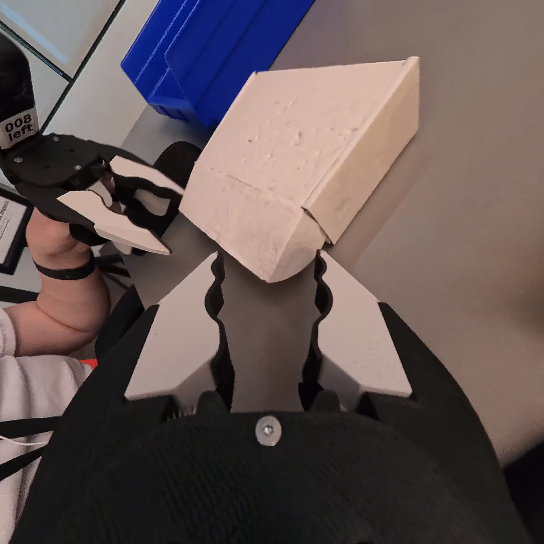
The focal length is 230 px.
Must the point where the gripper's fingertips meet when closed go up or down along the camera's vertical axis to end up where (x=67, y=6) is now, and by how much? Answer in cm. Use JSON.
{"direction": "up", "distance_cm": 203.2}

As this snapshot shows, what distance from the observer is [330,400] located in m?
0.06

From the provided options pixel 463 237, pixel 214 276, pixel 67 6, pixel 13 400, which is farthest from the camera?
pixel 67 6

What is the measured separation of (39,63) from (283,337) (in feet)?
9.83

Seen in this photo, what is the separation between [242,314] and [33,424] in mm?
222

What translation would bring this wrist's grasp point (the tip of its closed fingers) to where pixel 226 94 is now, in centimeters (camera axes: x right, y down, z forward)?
(-5.7, -21.5, 14.0)

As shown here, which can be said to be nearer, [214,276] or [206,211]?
[214,276]

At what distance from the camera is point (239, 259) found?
161 millimetres

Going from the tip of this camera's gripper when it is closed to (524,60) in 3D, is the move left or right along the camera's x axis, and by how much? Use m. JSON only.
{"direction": "right", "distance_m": 0.165}

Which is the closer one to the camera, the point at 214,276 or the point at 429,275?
the point at 214,276

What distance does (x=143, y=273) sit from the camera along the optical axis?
31.9cm

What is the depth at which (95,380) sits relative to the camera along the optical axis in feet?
0.21

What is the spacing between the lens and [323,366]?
0.228 feet

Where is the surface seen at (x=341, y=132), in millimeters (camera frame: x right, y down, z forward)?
(42, -84, 137)

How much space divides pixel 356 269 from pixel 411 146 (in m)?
0.10

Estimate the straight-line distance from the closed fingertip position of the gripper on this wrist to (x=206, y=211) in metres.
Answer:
0.08

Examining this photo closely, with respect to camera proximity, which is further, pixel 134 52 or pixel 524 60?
pixel 134 52

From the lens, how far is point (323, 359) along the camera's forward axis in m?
0.07

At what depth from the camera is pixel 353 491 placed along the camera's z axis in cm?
4.2

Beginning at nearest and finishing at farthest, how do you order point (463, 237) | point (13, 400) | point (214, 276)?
point (214, 276) < point (463, 237) < point (13, 400)

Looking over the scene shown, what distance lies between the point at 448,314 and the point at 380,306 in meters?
0.07

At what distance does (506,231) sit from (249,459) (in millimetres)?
167

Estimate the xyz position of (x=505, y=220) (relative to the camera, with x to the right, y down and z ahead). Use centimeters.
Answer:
(13.0, -2.8, 12.7)

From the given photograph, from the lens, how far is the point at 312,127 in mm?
150

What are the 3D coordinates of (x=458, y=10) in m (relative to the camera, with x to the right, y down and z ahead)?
(0.151, -0.212, 0.185)

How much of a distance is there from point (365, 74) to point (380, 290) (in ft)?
0.44

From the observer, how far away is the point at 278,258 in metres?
0.14
